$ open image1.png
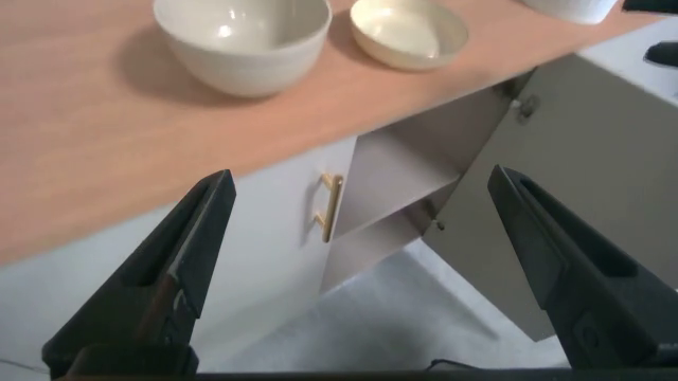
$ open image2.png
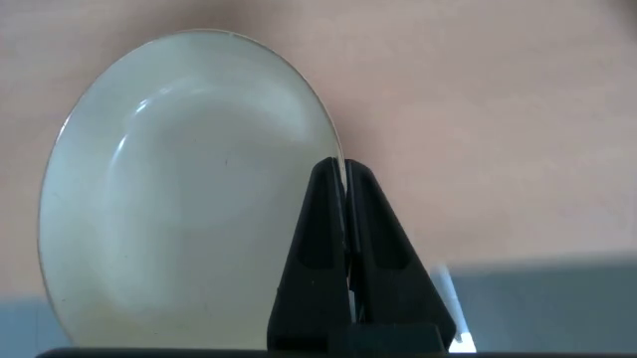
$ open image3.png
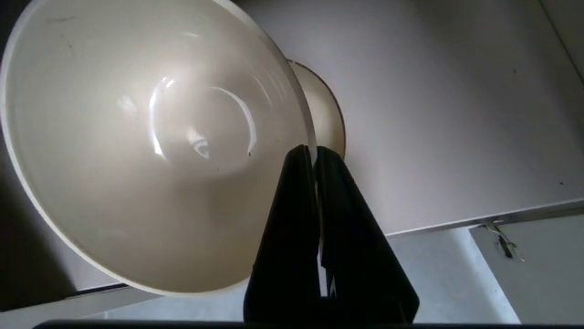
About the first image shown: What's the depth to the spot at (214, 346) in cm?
68.0 cm
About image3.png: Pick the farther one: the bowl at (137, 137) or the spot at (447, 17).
the spot at (447, 17)
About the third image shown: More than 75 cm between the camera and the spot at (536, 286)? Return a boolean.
false
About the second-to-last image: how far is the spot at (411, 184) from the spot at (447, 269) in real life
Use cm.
5.3 cm
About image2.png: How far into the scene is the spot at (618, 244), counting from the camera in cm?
17.5 cm
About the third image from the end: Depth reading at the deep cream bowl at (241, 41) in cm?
36.2 cm
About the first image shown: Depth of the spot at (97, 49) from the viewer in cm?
33.8 cm
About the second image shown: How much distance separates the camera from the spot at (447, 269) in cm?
18.7 cm
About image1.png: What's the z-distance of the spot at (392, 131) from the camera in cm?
86.1 cm
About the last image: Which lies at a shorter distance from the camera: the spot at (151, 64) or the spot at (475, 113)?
the spot at (151, 64)
